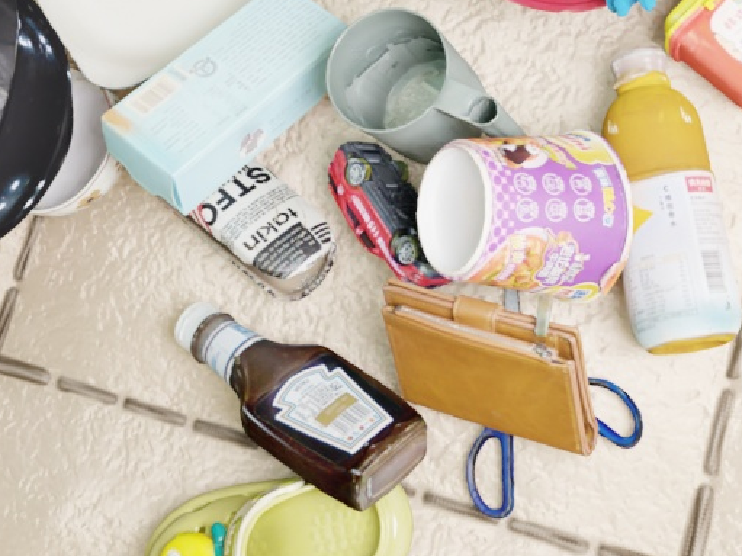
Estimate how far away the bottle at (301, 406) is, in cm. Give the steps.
Opposite edges: (180, 314), (405, 478)
Real size ≈ 18.3 cm
Size in the image = √((405 − 180)² + (478 − 314)²) = 278 px
Focal length ≈ 1330 px
Distance = focal length × real size / size in the image = 1330 × 18.3 / 278 = 87.6 cm
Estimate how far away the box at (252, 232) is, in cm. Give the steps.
Opposite edges: (220, 186), (323, 280)
Real size ≈ 9.9 cm
Size in the image = √((323 − 220)² + (280 − 186)²) = 139 px
Distance = focal length × real size / size in the image = 1330 × 9.9 / 139 = 94.7 cm
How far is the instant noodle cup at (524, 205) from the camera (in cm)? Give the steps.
Opposite edges: (416, 215), (634, 215)
Real size ≈ 13.4 cm
Size in the image = 634 − 416 = 218 px
Distance = focal length × real size / size in the image = 1330 × 13.4 / 218 = 81.8 cm
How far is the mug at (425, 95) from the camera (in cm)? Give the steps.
Opposite edges: (383, 9), (496, 137)
Real size ≈ 11.3 cm
Size in the image = √((496 − 383)² + (137 − 9)²) = 171 px
Distance = focal length × real size / size in the image = 1330 × 11.3 / 171 = 87.9 cm
